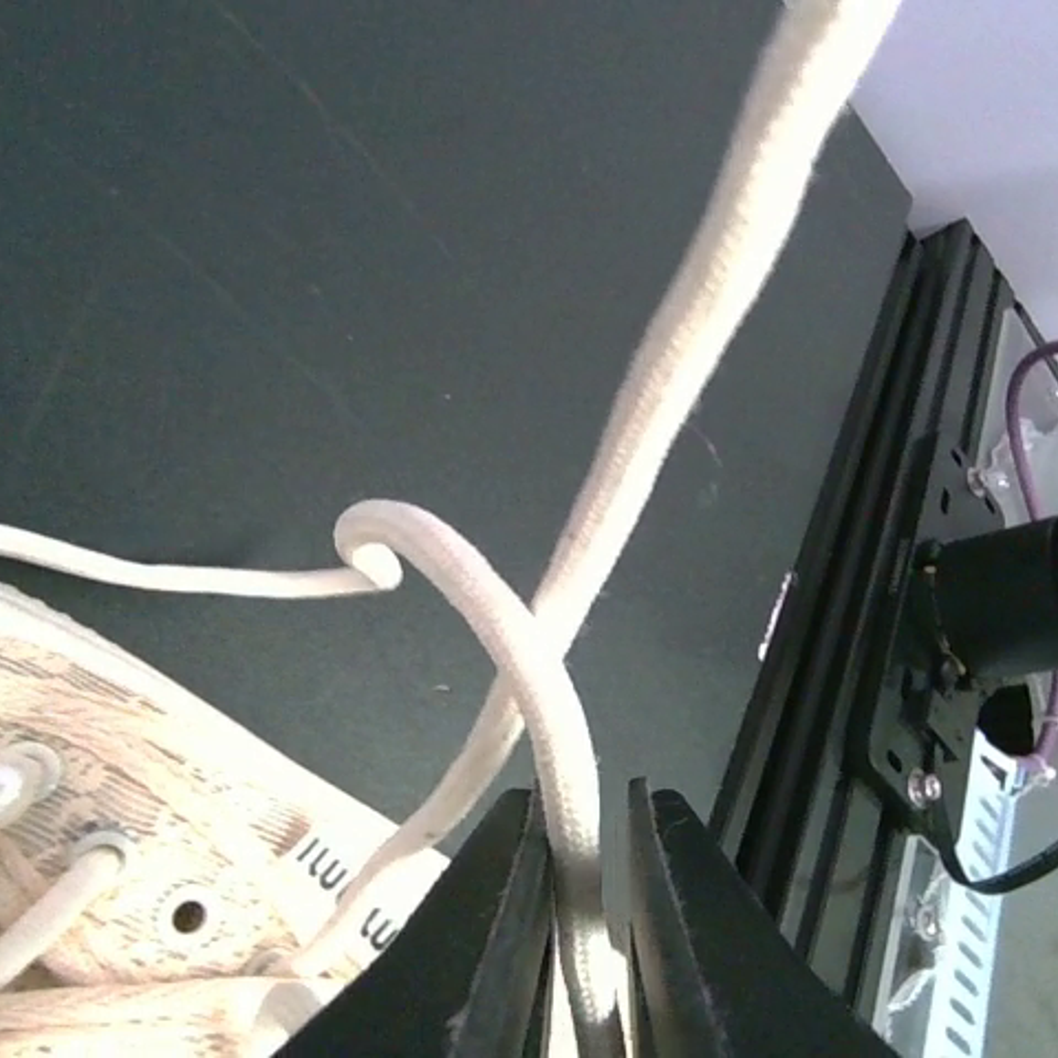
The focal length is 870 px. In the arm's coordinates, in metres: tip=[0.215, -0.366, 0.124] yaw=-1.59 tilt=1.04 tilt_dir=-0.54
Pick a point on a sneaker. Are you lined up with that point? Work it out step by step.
Sneaker: at (137, 849)
Where the gripper would land if it went straight down: (335, 853)
Error right in the picture ≈ -0.030 m
Error up in the picture ≈ -0.001 m
Picture right, in the arm's axes = (cos(yaw), sin(yaw)) = (cos(-1.59), sin(-1.59)) = (-0.019, -1.000)
Picture up, in the arm's axes = (-sin(yaw), cos(yaw)) = (1.000, -0.019)
Move = error right · picture right + error up · picture up = -0.030 · (-0.019, -1.000) + (-0.001) · (1.000, -0.019) = (0.000, 0.030) m
Goal = tip + move = (0.215, -0.366) + (0.000, 0.030) = (0.215, -0.336) m
Distance to move = √(0.000² + 0.030²) = 0.030 m
Lined up (within 0.02 m)? 0.030 ≥ 0.02, so no
